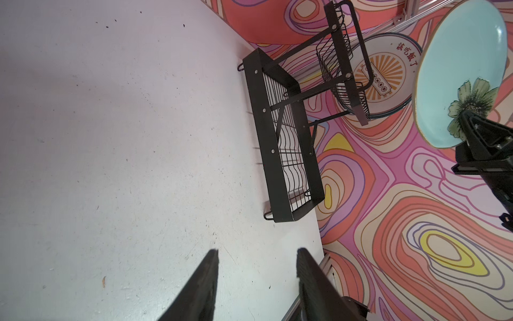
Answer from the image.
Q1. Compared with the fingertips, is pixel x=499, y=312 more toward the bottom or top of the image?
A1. Pixel x=499, y=312 is closer to the bottom edge than the fingertips.

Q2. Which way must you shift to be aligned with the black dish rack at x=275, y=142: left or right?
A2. Horizontally, the black dish rack at x=275, y=142 is offset from the gripper to the right.

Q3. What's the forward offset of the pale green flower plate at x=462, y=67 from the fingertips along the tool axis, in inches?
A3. Only counting the approach direction, the pale green flower plate at x=462, y=67 is forward of the fingertip plane by 9.6in.

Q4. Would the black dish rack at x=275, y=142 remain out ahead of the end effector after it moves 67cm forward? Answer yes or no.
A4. No

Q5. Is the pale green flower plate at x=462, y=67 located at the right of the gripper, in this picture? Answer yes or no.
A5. Yes

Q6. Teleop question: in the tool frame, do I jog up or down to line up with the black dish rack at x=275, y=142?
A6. In the gripper's own frame, pointing straight at the black dish rack at x=275, y=142 requires the gripper to move down.

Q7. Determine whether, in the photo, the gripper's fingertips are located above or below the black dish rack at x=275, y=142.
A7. The gripper's fingertips appear below the black dish rack at x=275, y=142 in the photo.

